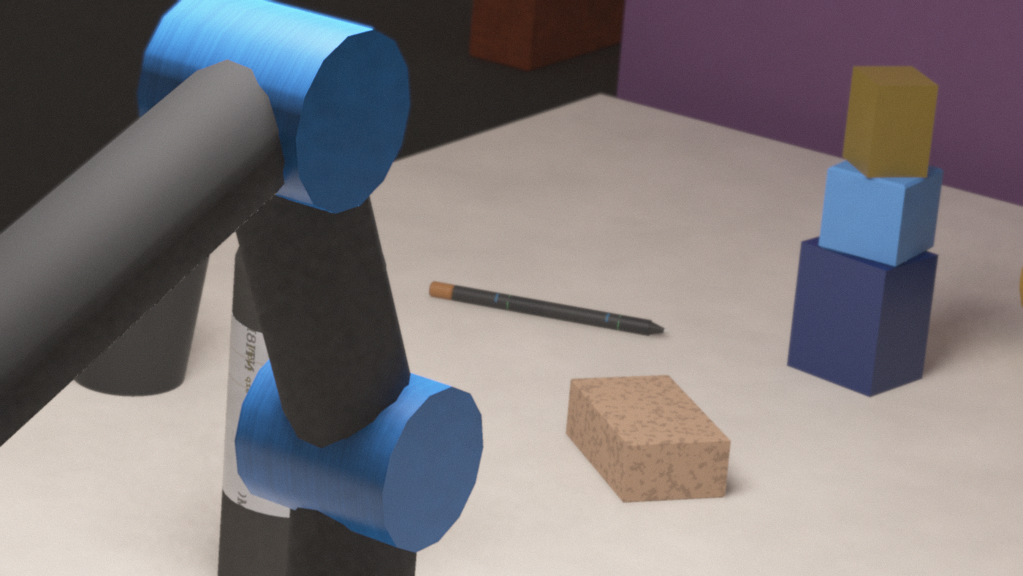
[request] Report the depth value at the block located at 861,319. A rough figure will do.
[reply] roughly 1.6m
[request] What is the distance between the camera and the pen located at 545,309? A rough figure will do.
[reply] roughly 1.6m
[request] the camera and the box located at 647,438 less than 3.4m apart? Reply YES or NO.
[reply] YES
